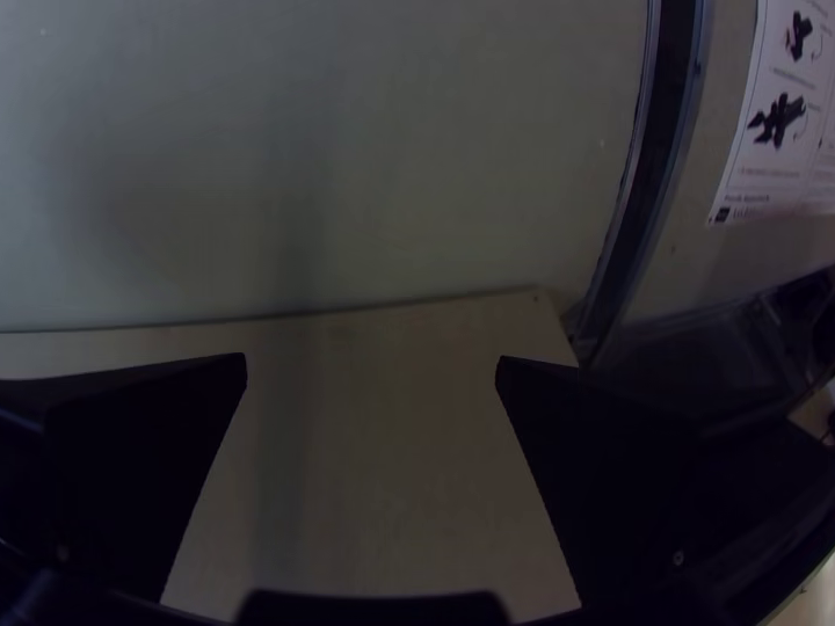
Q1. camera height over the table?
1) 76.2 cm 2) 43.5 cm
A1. 2) 43.5 cm

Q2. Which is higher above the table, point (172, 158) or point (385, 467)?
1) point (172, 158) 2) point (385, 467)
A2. 1) point (172, 158)

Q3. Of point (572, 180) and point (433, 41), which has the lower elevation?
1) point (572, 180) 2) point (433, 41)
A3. 1) point (572, 180)

